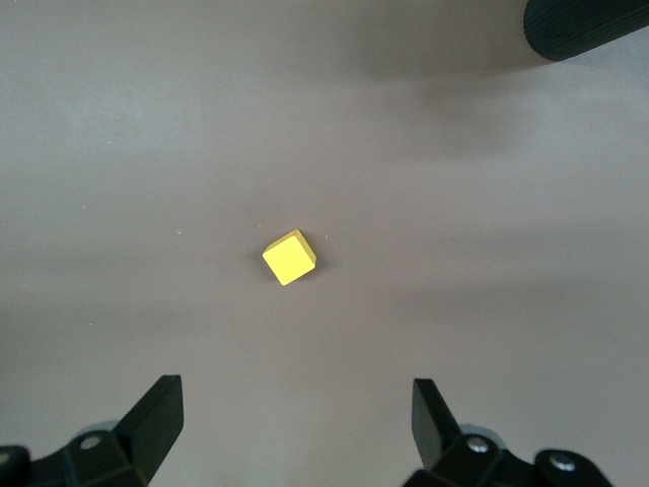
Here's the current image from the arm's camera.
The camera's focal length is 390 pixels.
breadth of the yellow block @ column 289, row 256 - 2.2 inches
